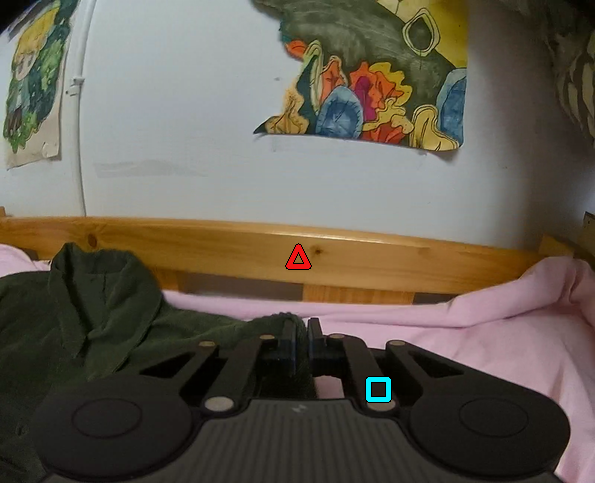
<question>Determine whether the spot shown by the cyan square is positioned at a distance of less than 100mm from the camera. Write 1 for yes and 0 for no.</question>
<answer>1</answer>
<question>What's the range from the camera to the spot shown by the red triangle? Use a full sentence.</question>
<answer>From the look of it, the spot shown by the red triangle is 268mm from the camera.</answer>
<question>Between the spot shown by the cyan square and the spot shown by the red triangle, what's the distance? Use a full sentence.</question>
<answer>Taking depth into account, the spot shown by the cyan square and the spot shown by the red triangle are 211mm apart.</answer>
